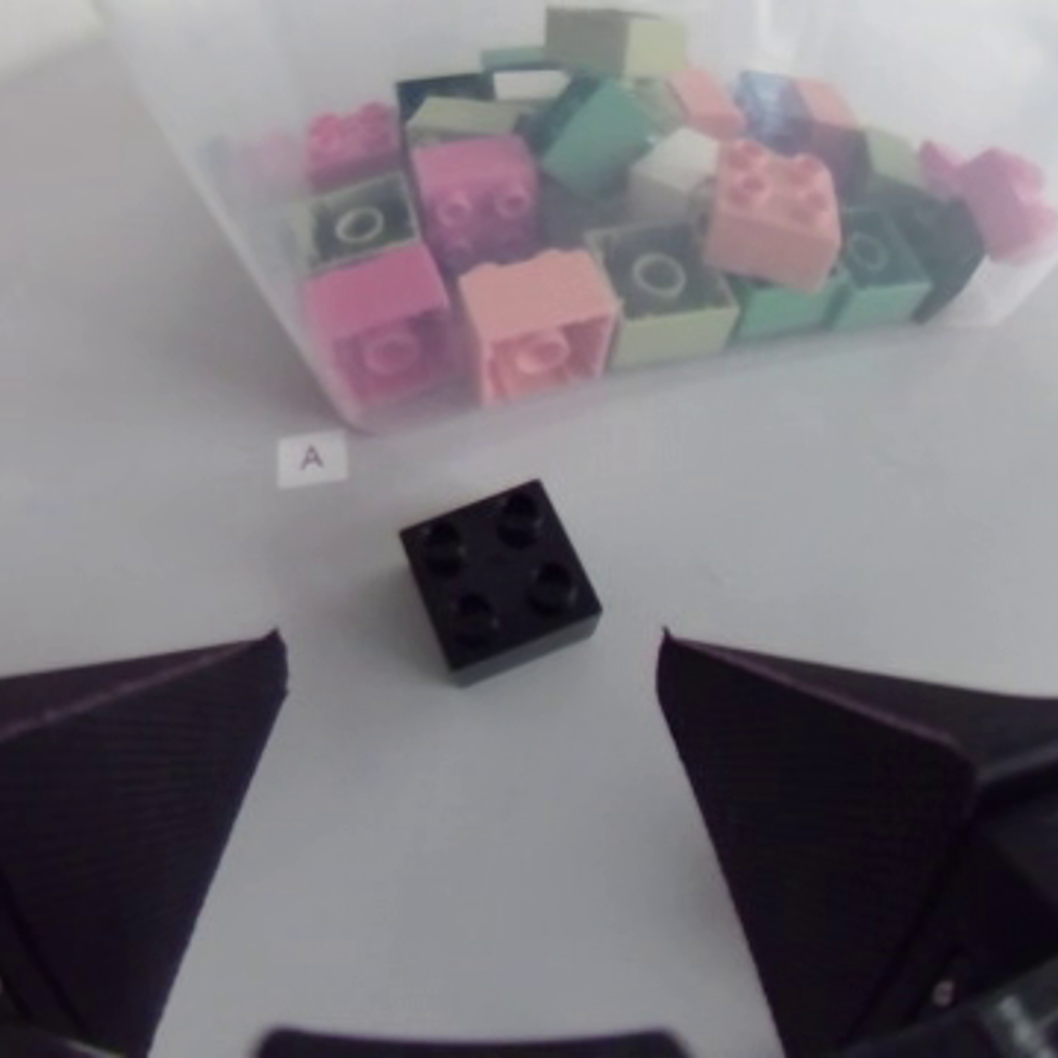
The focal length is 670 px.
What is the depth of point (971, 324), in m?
0.174
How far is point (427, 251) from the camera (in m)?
0.115
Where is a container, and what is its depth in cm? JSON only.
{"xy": [265, 177], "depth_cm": 9.1}
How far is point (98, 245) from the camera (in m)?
0.217
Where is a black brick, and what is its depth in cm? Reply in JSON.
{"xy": [504, 592], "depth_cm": 12.7}
